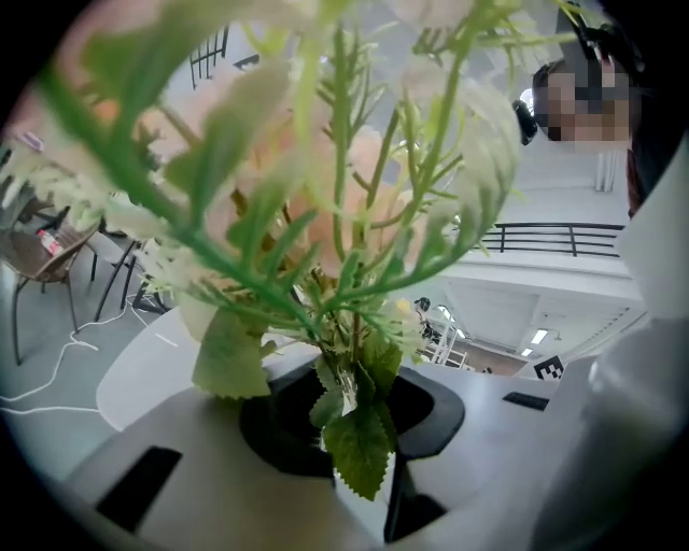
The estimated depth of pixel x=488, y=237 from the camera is 250.4 centimetres.
